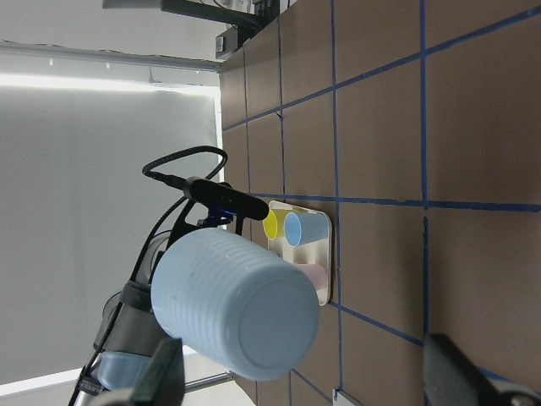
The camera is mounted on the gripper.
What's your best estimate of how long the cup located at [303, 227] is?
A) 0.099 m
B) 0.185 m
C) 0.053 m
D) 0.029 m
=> A)
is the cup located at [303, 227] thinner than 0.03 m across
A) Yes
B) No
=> B)
